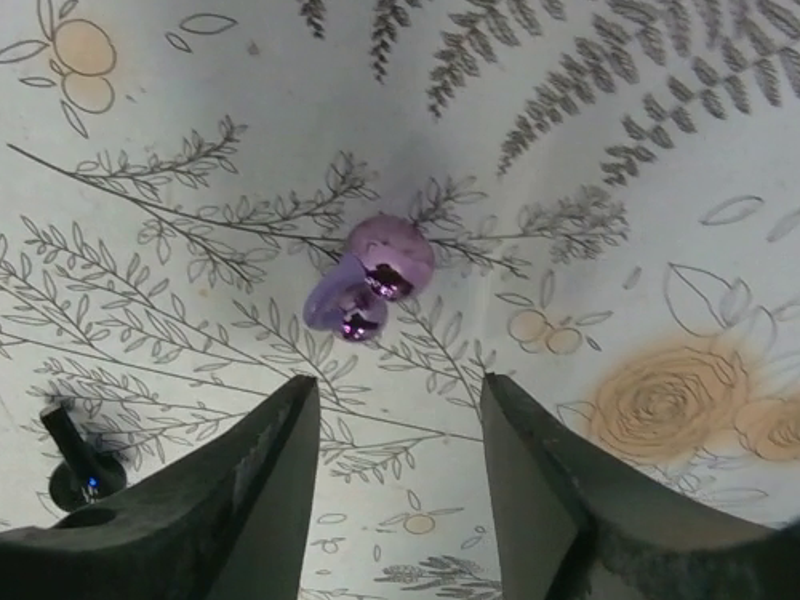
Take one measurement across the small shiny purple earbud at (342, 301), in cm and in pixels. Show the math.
Physical size ≈ 1.6 cm
Opposite edges: (321, 280), (375, 335)
Size in pixels = √((375 - 321)² + (335 - 280)²) = 77 px
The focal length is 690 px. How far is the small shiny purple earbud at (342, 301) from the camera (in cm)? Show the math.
Distance from the camera = focal length · physical size / size in pixels = 690 · 1.6 / 77 = 14.3 cm
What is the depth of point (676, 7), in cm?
11.9
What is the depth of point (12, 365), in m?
0.160
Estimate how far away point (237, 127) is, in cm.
12.8
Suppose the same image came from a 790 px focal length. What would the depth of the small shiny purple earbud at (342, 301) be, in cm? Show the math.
Distance from the camera = focal length · physical size / size in pixels = 790 · 1.6 / 77 = 16.4 cm
